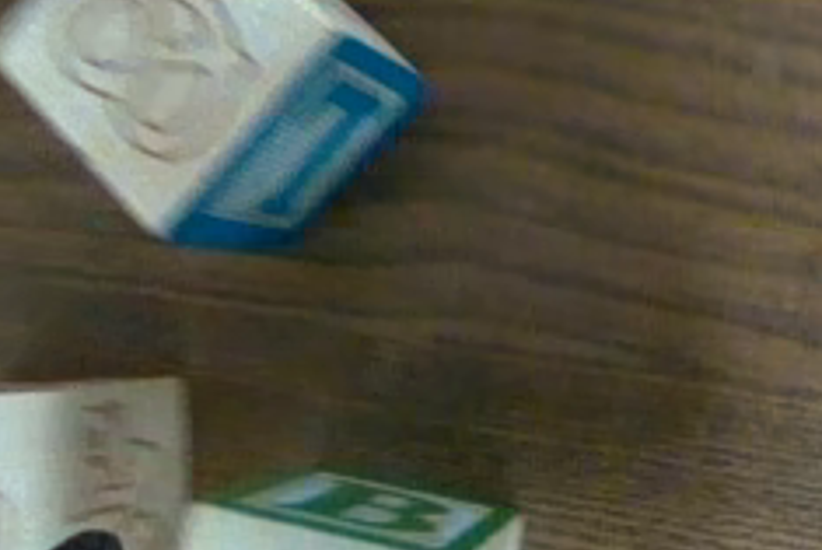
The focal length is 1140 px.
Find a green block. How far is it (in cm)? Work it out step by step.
Location: (431, 523)
Endpoints: (250, 486), (486, 536)
Size in the image = √((486 - 250)² + (536 - 486)²) = 241 px
Actual size ≈ 2.8 cm
Distance = focal length × actual size / size in the image = 1140 × 2.8 / 241 = 13.2 cm
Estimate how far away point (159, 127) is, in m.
0.12
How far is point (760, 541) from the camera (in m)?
0.14
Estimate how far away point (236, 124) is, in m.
0.12
